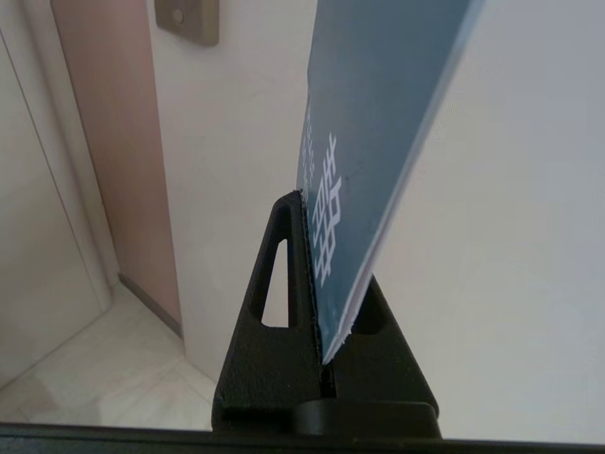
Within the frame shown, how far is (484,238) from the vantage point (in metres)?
0.343

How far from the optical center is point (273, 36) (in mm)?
350

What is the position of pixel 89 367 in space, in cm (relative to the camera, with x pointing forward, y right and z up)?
(99.2, -54.6, -36.2)

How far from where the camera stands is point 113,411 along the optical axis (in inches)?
36.67

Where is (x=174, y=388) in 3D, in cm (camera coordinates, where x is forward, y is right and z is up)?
(98.0, -31.8, -40.0)

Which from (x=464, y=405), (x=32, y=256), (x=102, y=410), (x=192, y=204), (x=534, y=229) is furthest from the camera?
(x=102, y=410)

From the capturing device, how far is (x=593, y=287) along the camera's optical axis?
313 millimetres

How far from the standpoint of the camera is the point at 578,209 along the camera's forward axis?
0.945ft

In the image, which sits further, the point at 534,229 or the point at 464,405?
the point at 464,405

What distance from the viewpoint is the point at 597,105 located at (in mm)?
249

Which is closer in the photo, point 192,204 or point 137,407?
point 192,204

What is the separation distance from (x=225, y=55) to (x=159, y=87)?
14.2cm

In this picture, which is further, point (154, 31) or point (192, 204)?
point (192, 204)

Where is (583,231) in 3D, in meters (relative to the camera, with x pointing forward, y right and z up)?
(0.294, 0.191, -0.003)

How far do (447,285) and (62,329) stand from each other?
0.987 m

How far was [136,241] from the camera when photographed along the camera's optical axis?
955 mm

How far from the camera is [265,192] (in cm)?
47.7

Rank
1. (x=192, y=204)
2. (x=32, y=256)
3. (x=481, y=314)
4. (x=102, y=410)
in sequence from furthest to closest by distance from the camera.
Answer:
(x=102, y=410)
(x=32, y=256)
(x=192, y=204)
(x=481, y=314)

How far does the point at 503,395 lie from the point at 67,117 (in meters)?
0.847

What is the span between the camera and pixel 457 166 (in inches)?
12.62

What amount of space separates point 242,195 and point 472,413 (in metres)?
0.371

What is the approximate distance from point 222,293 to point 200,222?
0.152 m

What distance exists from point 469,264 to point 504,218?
0.058m
